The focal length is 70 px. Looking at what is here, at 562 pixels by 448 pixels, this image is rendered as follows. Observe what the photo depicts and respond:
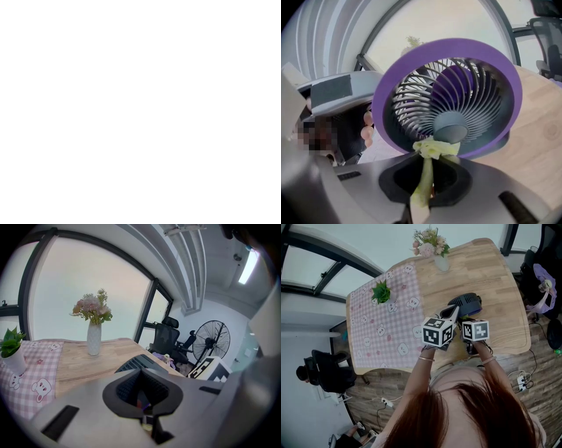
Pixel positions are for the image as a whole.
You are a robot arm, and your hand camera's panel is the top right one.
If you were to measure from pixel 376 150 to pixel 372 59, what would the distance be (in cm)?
124.3

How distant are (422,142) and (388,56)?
1.168 m

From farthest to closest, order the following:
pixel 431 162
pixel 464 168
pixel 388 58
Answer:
1. pixel 388 58
2. pixel 431 162
3. pixel 464 168

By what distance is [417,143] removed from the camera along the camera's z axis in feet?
0.341

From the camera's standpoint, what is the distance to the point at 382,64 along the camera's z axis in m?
0.928

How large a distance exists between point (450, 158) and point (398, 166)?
2.44 inches

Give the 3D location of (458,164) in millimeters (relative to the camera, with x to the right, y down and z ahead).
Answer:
(38, 54, 60)

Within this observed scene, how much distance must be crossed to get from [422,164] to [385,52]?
4.032ft

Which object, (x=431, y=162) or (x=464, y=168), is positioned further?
(x=431, y=162)

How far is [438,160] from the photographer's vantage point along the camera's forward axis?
0.269ft

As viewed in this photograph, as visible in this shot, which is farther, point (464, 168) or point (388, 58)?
point (388, 58)

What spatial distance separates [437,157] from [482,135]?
0.076 meters

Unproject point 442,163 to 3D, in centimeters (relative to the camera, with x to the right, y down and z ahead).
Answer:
(2.4, 6.1, 7.3)

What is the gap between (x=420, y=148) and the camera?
99 mm

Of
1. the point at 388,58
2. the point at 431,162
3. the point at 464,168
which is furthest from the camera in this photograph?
the point at 388,58

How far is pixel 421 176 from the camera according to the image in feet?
0.286

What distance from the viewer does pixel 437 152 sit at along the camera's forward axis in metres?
0.092

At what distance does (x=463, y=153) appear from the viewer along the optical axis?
3.82 inches

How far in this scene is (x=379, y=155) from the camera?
0.381 meters

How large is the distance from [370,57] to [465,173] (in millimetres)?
1466

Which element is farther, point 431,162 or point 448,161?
point 431,162

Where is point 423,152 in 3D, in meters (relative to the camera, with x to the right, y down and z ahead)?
(0.002, 0.057, 0.095)

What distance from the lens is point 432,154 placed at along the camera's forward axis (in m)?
0.092
